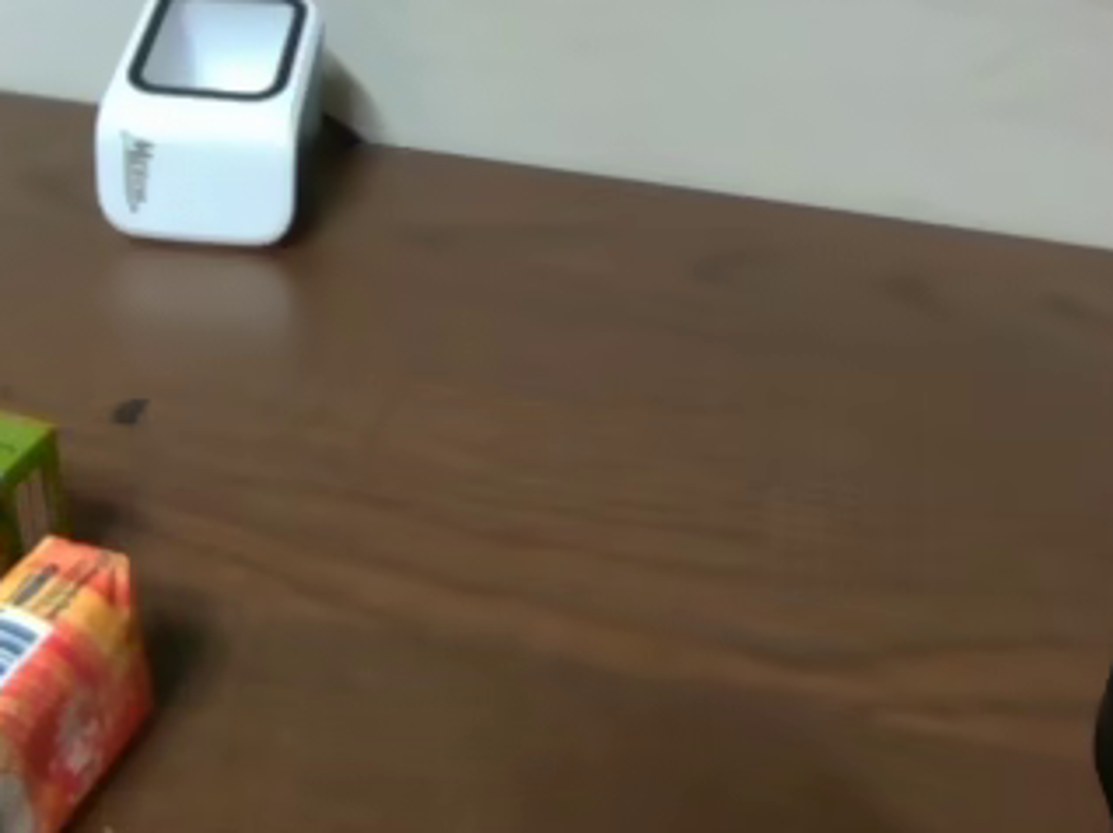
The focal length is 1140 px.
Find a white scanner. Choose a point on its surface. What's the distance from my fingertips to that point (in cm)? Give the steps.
Where the fingertips would meet: pixel (508, 741), depth ≈ 9.5 cm
White scanner: pixel (208, 124), depth ≈ 48.4 cm
Forward = object depth - fingertip depth = 48.4 - 9.5 = 38.9 cm
Right of the fingertips ≈ -12.9 cm
Down from the fingertips ≈ -12.0 cm
Distance = √(forward² + right² + down²) = √(38.9² + (-12.9)² + (-12.0)²) = 42.7 cm
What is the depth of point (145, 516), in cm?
35.4
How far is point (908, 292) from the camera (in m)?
0.517
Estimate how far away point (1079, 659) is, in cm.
32.9
